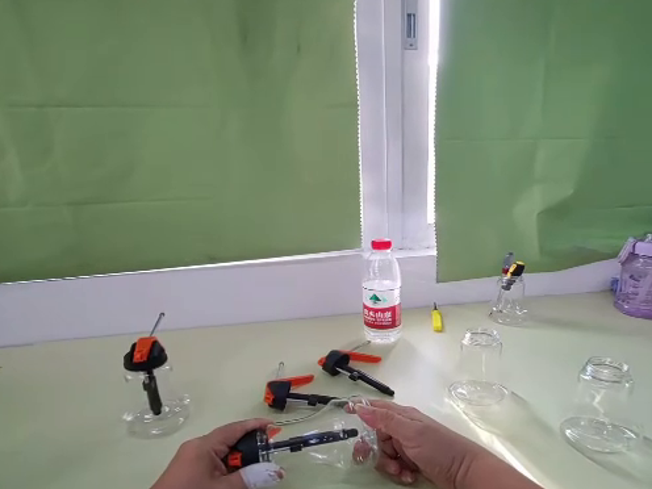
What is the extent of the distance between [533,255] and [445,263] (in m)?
0.192

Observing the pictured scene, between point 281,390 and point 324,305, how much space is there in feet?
0.692

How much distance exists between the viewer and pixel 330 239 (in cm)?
76.8

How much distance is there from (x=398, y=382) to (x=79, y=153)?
0.661 m

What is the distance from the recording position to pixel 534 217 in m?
0.823

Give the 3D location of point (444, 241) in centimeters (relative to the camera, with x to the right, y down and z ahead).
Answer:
(23.8, -0.6, 81.7)

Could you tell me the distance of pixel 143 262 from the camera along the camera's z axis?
2.462ft

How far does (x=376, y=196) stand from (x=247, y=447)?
0.624 m

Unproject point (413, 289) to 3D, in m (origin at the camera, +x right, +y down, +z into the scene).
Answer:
(0.179, 0.122, 0.839)

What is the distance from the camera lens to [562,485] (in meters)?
0.376

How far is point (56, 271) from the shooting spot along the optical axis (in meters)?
0.740

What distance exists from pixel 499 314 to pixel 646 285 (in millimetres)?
289

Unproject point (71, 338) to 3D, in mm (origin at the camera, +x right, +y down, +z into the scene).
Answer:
(-454, 225, 794)

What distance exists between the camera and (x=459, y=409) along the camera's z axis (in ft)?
1.645

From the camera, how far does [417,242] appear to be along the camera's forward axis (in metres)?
0.876

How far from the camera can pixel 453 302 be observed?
0.840m

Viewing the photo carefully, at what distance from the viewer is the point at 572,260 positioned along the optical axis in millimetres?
860
